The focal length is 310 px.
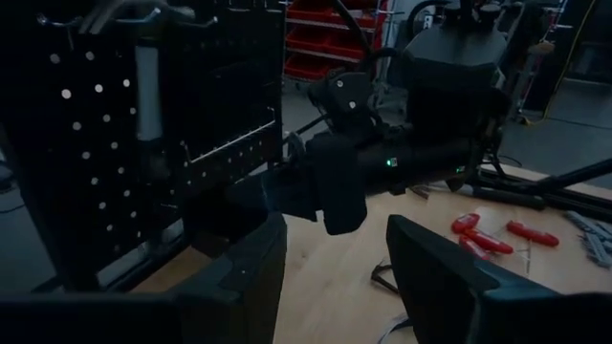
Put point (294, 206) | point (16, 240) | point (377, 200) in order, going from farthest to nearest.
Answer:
point (16, 240) > point (377, 200) > point (294, 206)

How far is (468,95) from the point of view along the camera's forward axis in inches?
8.35

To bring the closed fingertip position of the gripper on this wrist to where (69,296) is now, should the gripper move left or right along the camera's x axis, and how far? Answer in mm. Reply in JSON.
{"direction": "left", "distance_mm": 38}

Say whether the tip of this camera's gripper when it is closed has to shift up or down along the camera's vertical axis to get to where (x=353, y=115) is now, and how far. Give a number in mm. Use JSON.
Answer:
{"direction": "up", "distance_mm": 68}

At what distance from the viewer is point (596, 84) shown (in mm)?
4309

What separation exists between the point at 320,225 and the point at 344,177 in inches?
13.95

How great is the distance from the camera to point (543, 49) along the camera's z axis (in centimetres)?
207.7

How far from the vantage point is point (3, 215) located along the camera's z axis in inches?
65.14

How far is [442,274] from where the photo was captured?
0.231 feet

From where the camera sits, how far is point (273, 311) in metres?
0.085

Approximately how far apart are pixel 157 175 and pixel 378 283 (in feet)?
1.115

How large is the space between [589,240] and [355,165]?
593 millimetres

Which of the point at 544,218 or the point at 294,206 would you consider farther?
the point at 544,218

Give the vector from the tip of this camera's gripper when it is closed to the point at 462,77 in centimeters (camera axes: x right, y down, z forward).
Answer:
(9.3, -8.4, 9.5)

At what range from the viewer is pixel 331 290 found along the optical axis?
0.422 meters

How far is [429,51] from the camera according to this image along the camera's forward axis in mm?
213

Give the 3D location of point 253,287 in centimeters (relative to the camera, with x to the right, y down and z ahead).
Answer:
(-1.1, 2.4, 6.5)

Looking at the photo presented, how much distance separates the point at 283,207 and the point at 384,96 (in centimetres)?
362.9

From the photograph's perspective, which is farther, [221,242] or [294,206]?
[221,242]

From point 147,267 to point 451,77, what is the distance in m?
0.423

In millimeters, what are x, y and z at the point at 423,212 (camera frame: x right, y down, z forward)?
(223, 74, 598)

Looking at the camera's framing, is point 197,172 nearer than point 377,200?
Yes

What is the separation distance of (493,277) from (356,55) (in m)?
3.669

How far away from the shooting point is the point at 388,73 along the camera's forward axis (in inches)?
138.59

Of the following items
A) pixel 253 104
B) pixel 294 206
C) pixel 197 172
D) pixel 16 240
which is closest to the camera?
pixel 294 206

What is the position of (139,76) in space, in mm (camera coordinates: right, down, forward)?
(-196, -114, 356)

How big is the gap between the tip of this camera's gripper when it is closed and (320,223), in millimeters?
446
